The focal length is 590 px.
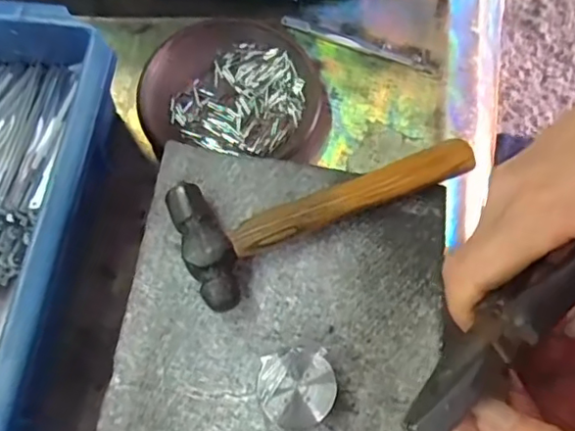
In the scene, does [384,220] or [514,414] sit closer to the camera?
[514,414]

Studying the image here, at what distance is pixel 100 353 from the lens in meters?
0.34

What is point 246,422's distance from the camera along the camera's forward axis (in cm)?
26.5

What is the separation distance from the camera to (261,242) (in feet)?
0.92

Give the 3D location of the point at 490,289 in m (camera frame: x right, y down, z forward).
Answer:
(0.082, 0.030, 0.239)

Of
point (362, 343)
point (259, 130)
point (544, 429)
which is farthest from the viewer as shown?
point (259, 130)

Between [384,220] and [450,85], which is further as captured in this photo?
[450,85]

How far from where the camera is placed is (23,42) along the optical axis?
0.35 meters

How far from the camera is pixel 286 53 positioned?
39.8 centimetres

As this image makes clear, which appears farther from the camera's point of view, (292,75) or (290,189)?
(292,75)

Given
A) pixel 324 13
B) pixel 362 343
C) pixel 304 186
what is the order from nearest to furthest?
1. pixel 362 343
2. pixel 304 186
3. pixel 324 13

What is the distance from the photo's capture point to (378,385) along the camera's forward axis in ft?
0.89

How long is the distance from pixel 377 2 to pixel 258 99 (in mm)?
117

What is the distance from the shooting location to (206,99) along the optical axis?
0.39 meters

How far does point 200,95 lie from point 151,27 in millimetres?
73

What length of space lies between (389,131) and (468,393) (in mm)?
218

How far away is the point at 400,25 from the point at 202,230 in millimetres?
230

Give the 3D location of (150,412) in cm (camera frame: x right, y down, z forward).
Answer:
(-6.1, 8.8, 26.7)

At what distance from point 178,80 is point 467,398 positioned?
27.9 cm

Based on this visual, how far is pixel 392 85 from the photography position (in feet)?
1.32

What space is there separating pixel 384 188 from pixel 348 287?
0.05 metres

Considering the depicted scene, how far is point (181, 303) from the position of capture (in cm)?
28.6

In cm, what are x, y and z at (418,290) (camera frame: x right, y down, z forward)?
(6.4, 3.6, 28.8)
